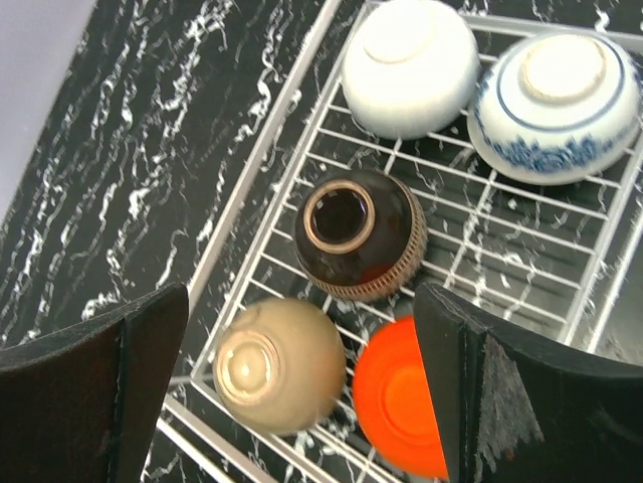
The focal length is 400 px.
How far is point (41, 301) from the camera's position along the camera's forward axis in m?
0.536

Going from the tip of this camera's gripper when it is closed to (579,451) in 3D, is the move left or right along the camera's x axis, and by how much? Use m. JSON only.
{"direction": "right", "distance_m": 0.049}

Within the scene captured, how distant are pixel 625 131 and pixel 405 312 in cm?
20.9

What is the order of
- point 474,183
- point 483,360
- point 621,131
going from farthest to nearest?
point 474,183, point 621,131, point 483,360

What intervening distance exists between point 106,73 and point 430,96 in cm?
52.5

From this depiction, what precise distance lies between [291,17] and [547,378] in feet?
1.714

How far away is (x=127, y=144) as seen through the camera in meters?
0.543

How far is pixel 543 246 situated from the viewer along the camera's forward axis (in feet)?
1.073

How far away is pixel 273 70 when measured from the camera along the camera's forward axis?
0.476 metres

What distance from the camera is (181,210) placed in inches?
18.86

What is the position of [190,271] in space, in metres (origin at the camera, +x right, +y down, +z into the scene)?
(-0.152, 0.030, 0.454)

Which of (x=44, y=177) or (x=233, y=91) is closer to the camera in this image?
(x=233, y=91)

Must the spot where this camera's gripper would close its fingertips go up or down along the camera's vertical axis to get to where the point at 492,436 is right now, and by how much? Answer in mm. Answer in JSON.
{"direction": "down", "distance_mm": 26}

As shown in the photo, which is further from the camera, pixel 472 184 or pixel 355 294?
pixel 472 184

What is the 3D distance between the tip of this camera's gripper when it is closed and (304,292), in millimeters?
248

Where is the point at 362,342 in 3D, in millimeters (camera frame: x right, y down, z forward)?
(37, 89, 364)

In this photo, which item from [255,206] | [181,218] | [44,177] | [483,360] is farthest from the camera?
[44,177]

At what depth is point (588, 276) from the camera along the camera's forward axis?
1.003ft

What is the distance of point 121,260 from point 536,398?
51.9 centimetres

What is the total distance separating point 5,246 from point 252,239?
0.434 meters

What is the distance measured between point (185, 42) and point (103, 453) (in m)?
0.581

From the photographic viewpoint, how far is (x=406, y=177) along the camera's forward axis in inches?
15.13

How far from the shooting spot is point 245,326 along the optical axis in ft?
0.974

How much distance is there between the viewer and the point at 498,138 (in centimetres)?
28.5

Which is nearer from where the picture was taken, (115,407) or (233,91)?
(115,407)

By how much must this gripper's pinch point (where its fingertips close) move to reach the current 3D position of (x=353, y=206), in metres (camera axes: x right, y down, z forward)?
(0.030, -0.044, 0.133)

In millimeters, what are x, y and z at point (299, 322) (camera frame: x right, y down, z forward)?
(-17, 60, 306)
